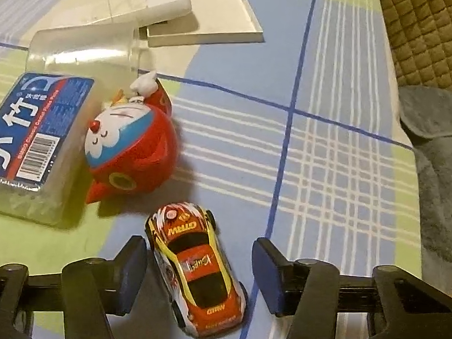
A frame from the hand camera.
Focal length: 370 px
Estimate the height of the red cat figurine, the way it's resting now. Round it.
I'd say 5 cm.
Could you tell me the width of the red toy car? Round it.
3 cm, roughly.
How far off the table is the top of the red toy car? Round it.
It reaches 2 cm.
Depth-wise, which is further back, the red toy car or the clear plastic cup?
The clear plastic cup, by depth.
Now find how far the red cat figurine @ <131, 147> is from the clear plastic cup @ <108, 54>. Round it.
About 11 cm apart.
